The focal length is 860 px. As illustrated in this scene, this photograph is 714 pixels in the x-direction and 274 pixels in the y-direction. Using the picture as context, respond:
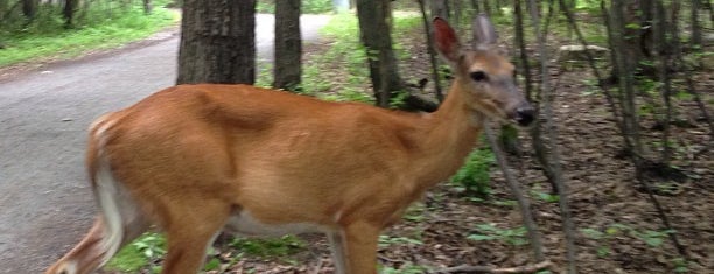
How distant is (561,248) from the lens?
652 centimetres

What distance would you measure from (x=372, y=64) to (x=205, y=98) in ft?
17.3

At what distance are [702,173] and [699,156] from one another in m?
0.50

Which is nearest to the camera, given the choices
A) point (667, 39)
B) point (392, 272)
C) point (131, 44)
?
point (392, 272)

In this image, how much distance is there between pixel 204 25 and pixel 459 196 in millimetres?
2815

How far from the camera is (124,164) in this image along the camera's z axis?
4148mm

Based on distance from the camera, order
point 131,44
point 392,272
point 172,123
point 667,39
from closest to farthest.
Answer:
1. point 172,123
2. point 392,272
3. point 667,39
4. point 131,44

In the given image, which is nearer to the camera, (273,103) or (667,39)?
(273,103)

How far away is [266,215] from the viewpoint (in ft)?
14.3

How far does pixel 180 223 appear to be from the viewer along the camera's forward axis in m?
4.14

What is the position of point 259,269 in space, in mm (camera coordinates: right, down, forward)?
(-653, 891, 5785)

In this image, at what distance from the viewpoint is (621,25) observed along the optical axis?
24.0ft

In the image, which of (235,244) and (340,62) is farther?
(340,62)

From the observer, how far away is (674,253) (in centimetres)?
655

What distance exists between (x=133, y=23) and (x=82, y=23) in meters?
2.02

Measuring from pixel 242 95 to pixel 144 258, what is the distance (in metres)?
1.92

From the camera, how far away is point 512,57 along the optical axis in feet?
25.8

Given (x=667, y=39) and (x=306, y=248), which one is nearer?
(x=306, y=248)

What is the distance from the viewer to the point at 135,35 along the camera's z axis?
23578 mm

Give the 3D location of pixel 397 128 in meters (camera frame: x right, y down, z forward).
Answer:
(0.22, -0.05, 4.77)

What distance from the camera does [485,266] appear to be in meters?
5.98

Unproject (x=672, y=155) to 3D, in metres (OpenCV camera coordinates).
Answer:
(3.15, 0.19, 8.62)

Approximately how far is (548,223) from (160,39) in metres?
17.9
